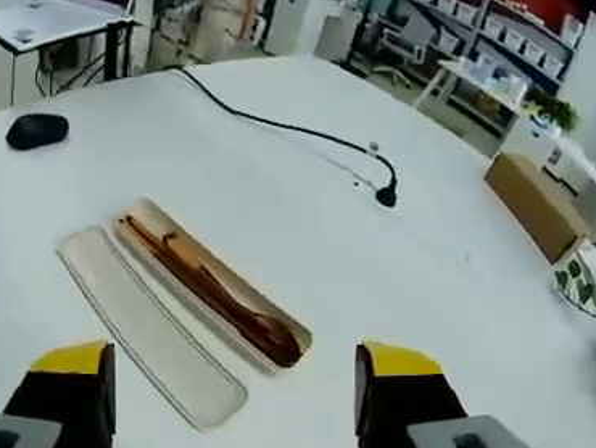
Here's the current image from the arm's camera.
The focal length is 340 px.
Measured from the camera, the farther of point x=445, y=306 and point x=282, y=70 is point x=282, y=70.
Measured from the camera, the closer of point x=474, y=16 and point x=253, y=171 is point x=253, y=171.
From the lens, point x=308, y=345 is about 294 mm away.
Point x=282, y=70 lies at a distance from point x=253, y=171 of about 517 mm.
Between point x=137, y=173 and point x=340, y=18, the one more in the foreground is point x=137, y=173.
